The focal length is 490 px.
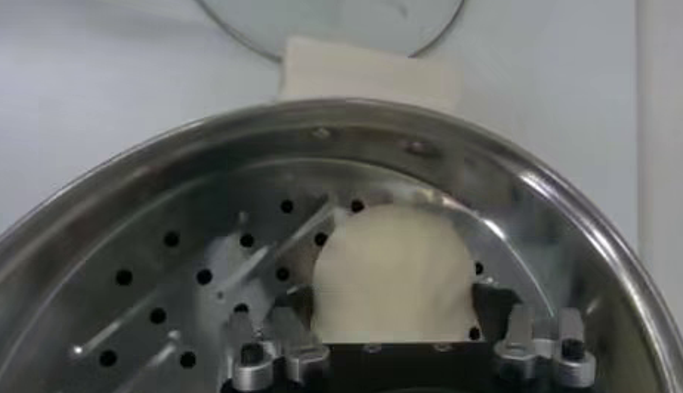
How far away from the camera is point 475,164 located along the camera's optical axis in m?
0.201

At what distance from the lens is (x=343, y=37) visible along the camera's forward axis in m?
0.413

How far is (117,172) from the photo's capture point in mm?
157

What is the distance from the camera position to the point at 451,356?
15.5 cm

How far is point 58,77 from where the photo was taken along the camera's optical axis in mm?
366

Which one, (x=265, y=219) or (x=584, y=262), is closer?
(x=584, y=262)

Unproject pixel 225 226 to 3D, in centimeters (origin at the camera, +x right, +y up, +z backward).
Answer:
(-5.3, -1.4, -23.0)

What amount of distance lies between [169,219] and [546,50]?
407 millimetres

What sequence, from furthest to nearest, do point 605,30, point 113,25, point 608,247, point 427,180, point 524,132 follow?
point 605,30 → point 524,132 → point 113,25 → point 427,180 → point 608,247

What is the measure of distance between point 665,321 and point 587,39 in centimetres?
38.2

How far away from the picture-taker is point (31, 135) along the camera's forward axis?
0.356 m

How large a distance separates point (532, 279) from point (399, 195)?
0.269ft

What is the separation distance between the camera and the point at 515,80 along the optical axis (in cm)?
45.7

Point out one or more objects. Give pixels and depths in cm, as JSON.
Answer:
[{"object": "cream baozi", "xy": [392, 272], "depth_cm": 23.7}, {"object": "steel wall", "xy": [569, 210], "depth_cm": 19.6}]

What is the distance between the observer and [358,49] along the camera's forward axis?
0.698 feet

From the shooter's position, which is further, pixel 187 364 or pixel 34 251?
pixel 187 364

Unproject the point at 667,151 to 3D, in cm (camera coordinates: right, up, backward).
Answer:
(32.4, 4.5, -46.0)

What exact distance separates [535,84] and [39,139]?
424 mm
